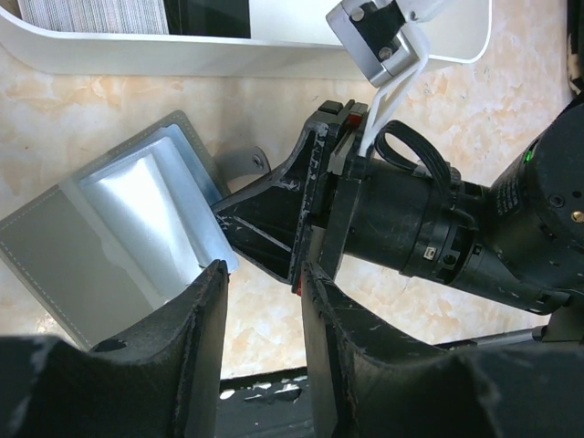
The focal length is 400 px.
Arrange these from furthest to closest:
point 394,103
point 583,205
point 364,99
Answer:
point 364,99 > point 394,103 > point 583,205

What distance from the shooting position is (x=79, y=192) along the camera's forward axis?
23.3 cm

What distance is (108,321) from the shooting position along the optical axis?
25.0 centimetres

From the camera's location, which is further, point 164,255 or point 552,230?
point 164,255

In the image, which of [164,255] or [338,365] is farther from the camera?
[164,255]

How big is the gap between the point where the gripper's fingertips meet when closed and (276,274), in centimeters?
9.0

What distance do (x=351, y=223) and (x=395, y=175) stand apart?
0.107ft

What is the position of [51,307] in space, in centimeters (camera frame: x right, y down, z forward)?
(-14.9, 5.4, 23.2)

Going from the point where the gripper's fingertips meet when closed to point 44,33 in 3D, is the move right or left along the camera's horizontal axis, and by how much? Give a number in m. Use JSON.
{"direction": "left", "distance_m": 0.090}

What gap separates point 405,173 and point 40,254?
21.5 cm

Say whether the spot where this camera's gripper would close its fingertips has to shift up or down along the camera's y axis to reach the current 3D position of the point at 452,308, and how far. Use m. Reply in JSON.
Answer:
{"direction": "down", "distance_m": 0.083}

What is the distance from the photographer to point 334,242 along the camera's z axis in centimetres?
20.1

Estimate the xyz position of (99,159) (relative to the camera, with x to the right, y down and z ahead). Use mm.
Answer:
(-120, -37, 238)

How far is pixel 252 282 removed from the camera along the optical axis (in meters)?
0.311

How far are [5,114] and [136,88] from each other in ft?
0.250

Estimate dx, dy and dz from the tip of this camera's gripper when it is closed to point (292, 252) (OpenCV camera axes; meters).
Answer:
(0.011, 0.000, 0.075)

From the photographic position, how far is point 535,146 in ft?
0.442

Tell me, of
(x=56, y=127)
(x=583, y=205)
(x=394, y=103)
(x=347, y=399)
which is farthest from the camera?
(x=56, y=127)

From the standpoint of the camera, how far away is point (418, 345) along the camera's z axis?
7.5 centimetres

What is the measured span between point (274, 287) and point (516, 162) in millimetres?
213

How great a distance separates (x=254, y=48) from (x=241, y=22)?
80 millimetres

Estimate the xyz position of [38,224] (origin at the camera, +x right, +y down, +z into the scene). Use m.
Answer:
(-0.152, 0.004, 0.224)

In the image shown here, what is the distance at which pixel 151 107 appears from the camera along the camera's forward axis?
25.5 centimetres

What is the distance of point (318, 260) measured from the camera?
0.210 meters

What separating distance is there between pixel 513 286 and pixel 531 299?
12mm

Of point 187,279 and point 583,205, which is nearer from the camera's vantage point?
point 583,205

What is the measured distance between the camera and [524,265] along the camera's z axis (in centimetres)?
16.4
